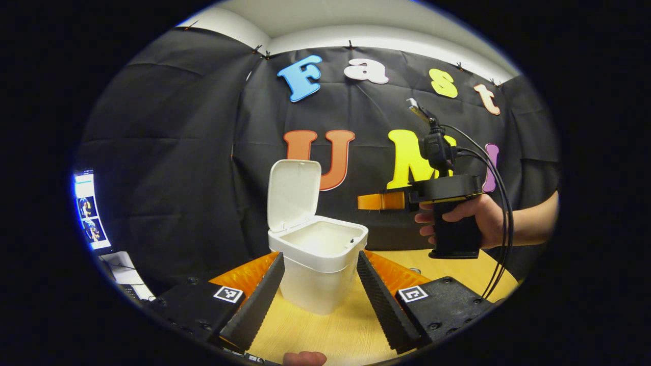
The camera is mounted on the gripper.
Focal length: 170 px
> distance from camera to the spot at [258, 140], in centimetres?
70.5
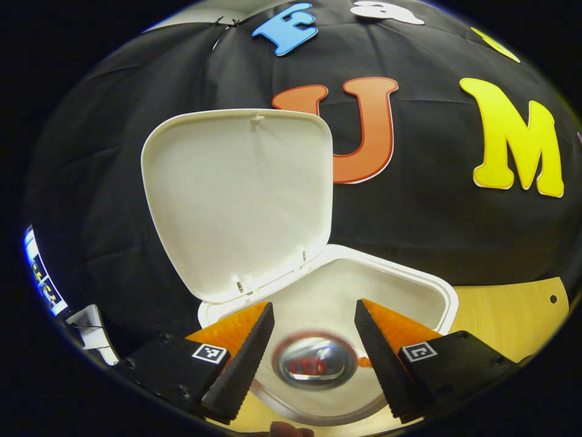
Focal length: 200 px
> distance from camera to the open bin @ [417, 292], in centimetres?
15.6
